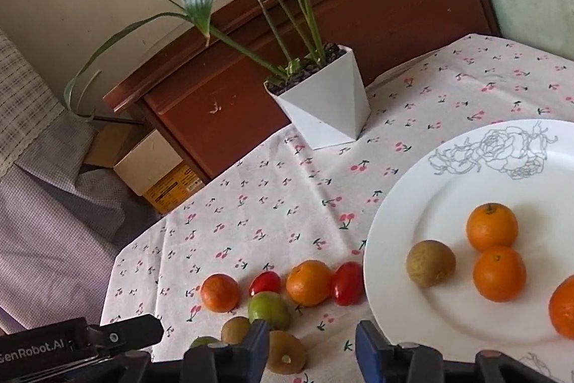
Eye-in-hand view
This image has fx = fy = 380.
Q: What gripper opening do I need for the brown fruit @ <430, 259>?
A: 2.9 centimeters.
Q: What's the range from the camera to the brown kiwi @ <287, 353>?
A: 21.9 centimeters.
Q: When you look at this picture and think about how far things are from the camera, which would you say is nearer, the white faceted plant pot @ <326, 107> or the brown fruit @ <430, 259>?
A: The brown fruit.
